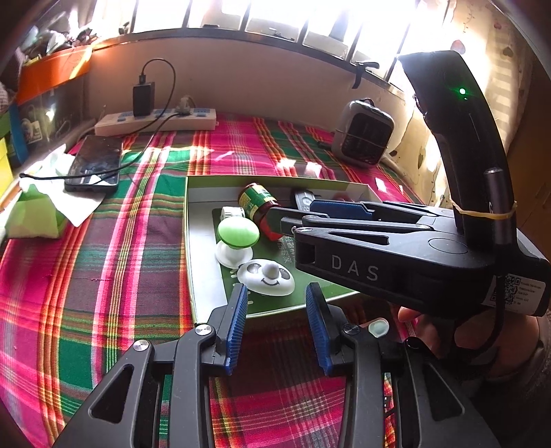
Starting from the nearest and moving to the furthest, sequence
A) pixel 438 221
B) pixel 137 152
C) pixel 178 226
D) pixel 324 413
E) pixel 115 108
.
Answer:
pixel 438 221, pixel 324 413, pixel 178 226, pixel 137 152, pixel 115 108

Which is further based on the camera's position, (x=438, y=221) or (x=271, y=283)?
(x=271, y=283)

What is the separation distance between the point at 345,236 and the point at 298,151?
33.9 centimetres

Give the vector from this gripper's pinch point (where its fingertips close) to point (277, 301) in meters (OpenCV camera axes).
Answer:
(0.002, 0.020, 0.037)

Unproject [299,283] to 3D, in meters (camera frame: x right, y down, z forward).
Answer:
(0.022, 0.044, 0.186)

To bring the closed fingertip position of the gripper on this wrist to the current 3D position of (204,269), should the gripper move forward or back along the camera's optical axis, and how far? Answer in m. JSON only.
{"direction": "forward", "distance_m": 0.039}

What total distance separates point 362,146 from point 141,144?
1.358 feet

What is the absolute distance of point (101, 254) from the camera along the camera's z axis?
14.8cm

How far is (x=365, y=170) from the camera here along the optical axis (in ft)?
1.392

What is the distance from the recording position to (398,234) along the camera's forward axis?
77mm

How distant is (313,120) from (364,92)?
179 mm

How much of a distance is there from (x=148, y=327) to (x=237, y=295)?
3.36 inches

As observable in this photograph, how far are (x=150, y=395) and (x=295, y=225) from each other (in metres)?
0.114

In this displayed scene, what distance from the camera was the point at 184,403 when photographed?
0.042 m

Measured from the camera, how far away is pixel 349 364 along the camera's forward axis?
63 millimetres

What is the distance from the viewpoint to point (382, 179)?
42.1cm

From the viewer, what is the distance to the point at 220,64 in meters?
0.362

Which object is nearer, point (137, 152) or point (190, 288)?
point (190, 288)

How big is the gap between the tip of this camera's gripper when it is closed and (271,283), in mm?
22

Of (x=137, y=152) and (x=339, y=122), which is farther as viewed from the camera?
(x=339, y=122)

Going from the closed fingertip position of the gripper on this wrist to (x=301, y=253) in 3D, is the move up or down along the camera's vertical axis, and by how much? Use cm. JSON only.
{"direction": "up", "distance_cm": 2.6}

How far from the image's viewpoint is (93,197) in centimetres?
17.6

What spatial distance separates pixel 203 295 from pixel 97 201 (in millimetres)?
172

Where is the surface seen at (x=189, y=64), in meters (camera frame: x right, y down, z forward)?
(-0.195, -0.388, 0.342)

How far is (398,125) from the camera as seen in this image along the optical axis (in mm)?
518

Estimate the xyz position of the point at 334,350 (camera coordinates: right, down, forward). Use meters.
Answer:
(0.023, 0.045, 0.071)

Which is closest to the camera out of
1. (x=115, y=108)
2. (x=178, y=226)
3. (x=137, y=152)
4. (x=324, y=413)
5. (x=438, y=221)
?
(x=438, y=221)
